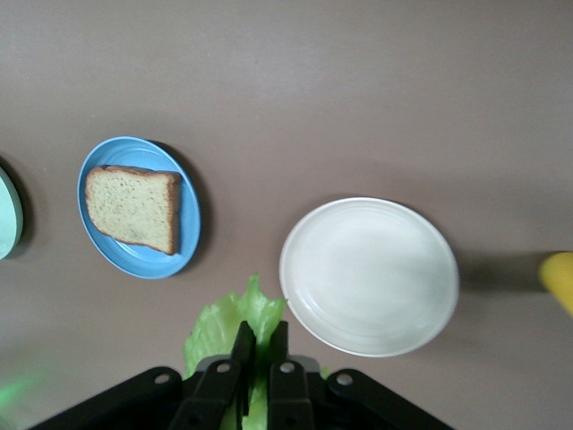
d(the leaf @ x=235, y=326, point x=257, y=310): 0.5 inches.
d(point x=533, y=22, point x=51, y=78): 23.0 inches.
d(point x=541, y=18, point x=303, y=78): 8.8 inches.
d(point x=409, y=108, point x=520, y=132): 4.2 inches.
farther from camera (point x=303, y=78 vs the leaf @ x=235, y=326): Point x=303, y=78.
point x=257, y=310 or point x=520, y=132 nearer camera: Point x=257, y=310.
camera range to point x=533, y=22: 12.2 inches.
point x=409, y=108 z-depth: 14.1 inches.
